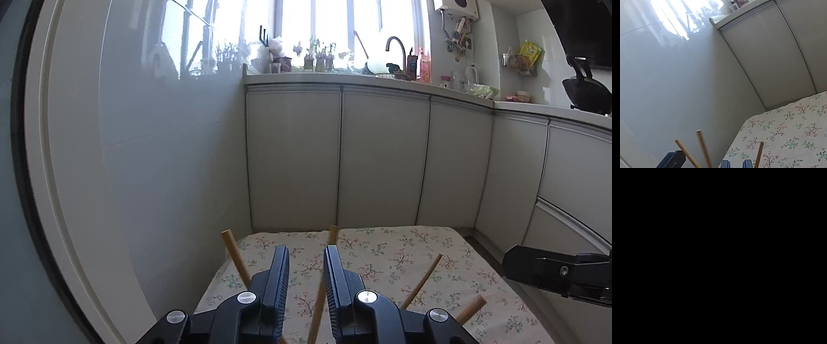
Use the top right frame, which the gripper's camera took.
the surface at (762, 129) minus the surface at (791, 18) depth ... -27.2 cm.
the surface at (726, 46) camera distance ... 103.4 cm.
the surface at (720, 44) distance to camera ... 99.0 cm.
